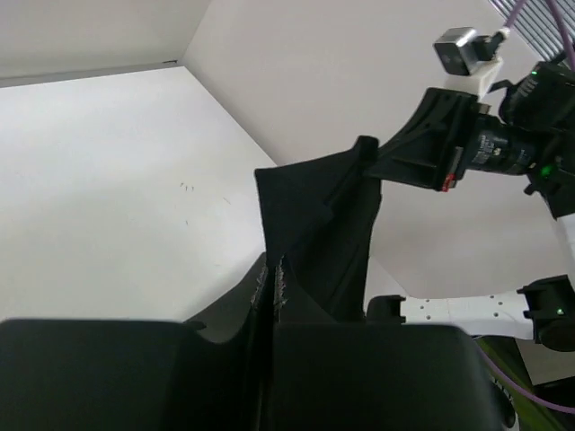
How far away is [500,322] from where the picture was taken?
0.535 meters

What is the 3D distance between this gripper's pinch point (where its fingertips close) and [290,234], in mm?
16

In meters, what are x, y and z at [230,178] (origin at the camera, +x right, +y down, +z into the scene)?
(-0.125, -0.089, 0.776)

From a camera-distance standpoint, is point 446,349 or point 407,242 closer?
point 446,349

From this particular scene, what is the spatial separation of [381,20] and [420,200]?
395 mm

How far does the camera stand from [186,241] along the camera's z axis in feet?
2.017

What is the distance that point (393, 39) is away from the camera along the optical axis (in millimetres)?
704

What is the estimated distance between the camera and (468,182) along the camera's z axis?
0.758 metres

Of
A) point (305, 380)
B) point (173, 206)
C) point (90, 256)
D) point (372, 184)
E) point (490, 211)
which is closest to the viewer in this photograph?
point (305, 380)

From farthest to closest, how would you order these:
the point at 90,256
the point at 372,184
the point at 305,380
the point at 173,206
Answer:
the point at 173,206
the point at 90,256
the point at 372,184
the point at 305,380

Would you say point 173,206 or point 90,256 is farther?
point 173,206

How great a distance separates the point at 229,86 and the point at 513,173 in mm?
721

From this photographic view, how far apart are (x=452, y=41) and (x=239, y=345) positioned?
1.263 ft

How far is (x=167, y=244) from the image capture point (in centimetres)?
58.9

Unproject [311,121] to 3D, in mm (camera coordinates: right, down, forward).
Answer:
(58, -236, 858)

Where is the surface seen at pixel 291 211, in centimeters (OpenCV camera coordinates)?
(0.2, -0.4, 16.8)

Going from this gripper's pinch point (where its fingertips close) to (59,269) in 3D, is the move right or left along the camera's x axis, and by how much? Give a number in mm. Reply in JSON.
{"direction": "left", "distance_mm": 298}

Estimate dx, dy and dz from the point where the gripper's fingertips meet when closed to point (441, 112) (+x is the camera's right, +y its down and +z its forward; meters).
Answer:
(0.160, -0.123, 0.201)

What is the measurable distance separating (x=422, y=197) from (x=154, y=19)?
70.2 cm

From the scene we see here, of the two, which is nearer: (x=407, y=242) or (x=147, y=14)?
(x=147, y=14)

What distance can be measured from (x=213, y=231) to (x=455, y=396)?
2.143 ft

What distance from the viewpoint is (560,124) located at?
1.185 feet

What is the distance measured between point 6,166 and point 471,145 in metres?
0.602

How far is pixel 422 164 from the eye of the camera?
1.222 feet

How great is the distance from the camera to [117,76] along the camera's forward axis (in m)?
0.730

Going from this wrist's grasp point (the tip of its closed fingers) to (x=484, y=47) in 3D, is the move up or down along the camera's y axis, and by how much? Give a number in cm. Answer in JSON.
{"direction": "up", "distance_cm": 18.5}

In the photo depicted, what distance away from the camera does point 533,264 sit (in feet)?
2.534
